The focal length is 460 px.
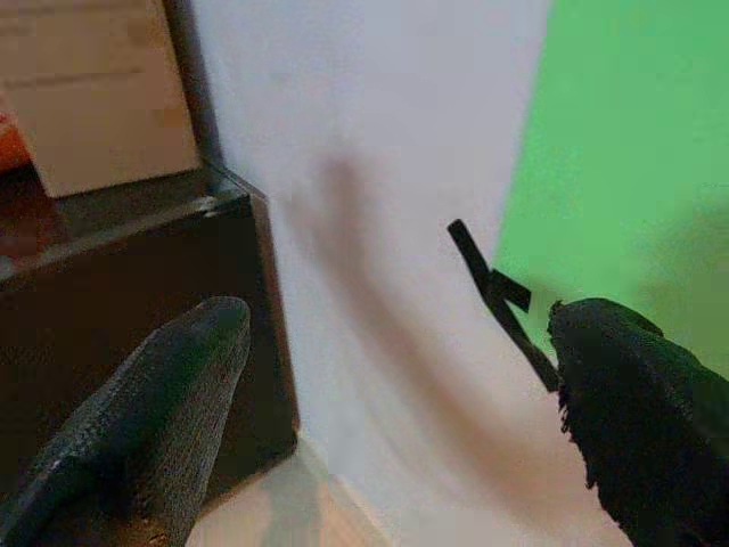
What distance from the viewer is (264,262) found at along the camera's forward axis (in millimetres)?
591

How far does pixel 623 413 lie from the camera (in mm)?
75

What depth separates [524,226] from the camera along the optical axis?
0.788 feet

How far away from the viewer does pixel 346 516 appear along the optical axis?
768 mm

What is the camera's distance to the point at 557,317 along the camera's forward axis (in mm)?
100

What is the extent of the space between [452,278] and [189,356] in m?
0.254

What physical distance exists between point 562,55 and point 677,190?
72mm

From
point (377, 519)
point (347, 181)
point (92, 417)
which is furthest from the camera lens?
point (377, 519)

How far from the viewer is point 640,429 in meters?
0.071

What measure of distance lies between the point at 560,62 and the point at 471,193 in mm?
88

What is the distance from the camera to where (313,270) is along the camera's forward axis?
521mm

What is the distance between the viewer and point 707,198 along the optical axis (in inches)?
6.54

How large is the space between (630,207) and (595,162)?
0.079 feet

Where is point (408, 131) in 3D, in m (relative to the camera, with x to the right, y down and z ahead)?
(0.029, -0.087, 0.292)

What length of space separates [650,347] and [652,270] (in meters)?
0.139

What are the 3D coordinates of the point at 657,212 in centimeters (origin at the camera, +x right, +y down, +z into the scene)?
(11.7, -2.2, 18.2)

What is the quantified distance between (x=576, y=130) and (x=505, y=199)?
0.055 m

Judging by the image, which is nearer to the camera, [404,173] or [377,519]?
[404,173]

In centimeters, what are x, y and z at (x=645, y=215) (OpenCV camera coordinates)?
(11.5, -2.1, 18.6)

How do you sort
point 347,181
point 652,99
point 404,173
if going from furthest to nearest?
point 347,181, point 404,173, point 652,99

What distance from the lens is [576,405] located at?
3.57 inches

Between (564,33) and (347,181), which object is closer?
(564,33)

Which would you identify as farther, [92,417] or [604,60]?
[604,60]
